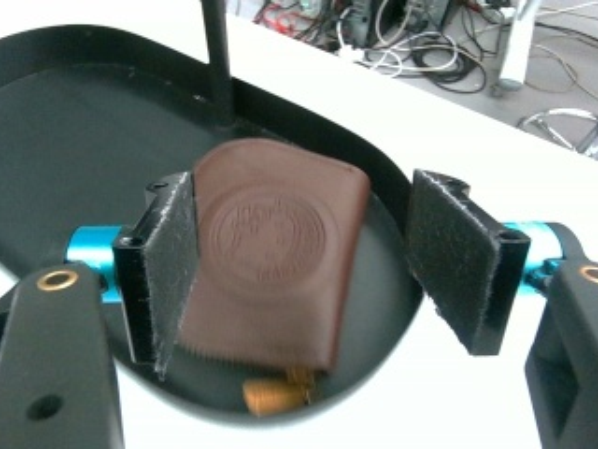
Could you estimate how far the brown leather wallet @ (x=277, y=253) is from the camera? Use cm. 16.8
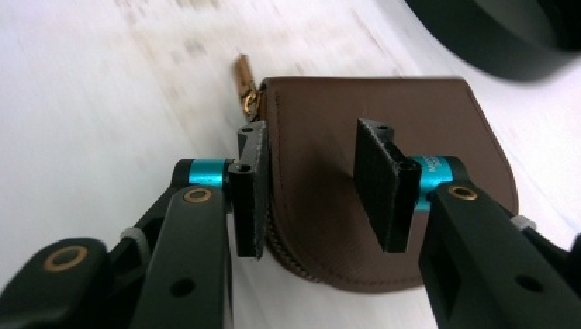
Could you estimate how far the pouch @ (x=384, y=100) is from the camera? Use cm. 11.6
